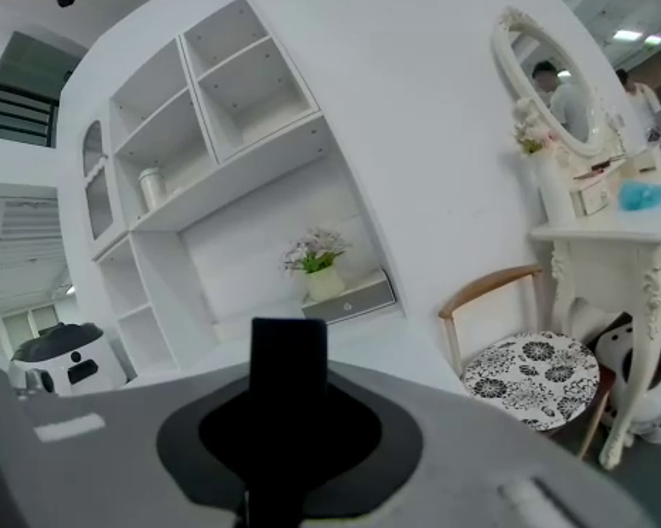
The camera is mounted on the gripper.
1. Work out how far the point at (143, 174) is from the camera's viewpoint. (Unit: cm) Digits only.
52.2
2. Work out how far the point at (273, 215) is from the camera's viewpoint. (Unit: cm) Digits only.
70.6
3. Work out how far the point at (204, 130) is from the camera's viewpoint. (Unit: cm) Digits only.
44.3
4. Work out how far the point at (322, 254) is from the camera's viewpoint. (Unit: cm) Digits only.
53.4
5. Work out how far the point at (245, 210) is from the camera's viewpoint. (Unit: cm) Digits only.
71.2
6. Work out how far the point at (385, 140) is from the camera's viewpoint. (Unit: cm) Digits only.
62.9
